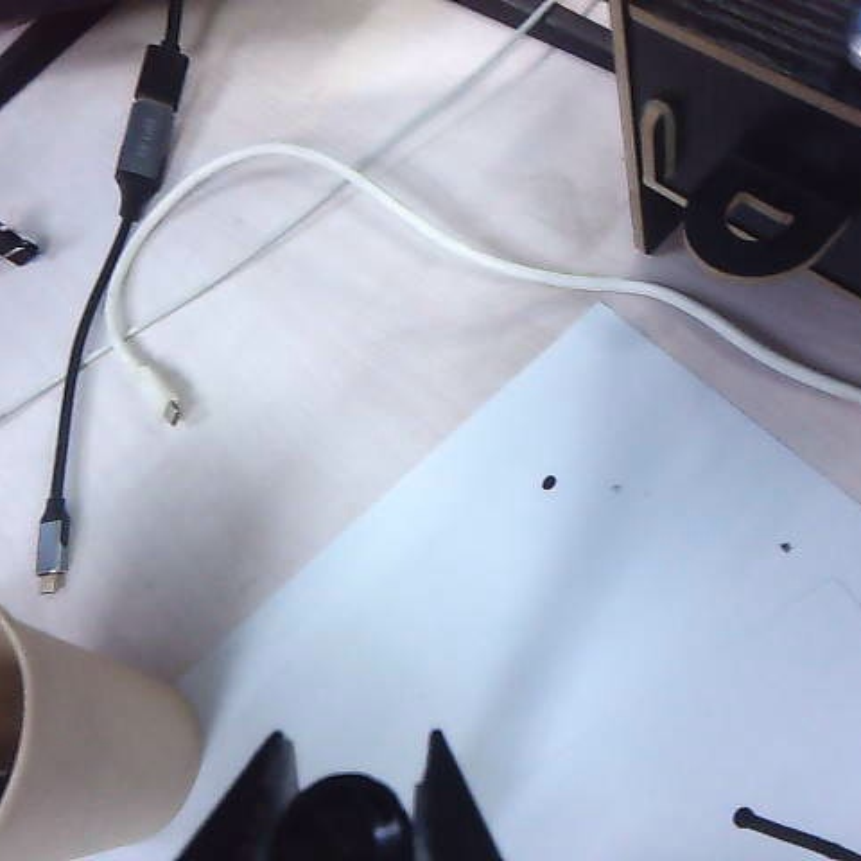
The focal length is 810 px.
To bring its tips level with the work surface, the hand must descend 6.5 in.
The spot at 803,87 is 4.2 in above the work surface.
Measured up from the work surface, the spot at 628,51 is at 3.8 in.
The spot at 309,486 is 0.0 in above the work surface.
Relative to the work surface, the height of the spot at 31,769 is 3.6 in.
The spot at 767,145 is 3.3 in above the work surface.
